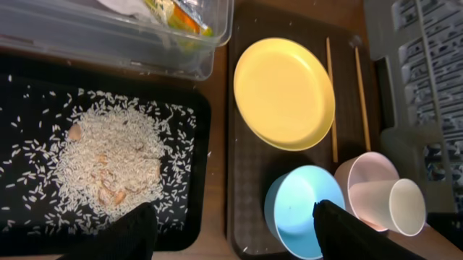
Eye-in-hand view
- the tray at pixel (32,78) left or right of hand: left
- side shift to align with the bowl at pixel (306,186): right 0.112 m
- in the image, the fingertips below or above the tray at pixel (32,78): below
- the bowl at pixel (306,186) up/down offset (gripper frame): down 0.164 m
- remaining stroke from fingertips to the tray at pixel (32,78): 0.192 m
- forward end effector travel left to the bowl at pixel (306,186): 0.215 m
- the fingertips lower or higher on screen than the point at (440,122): lower
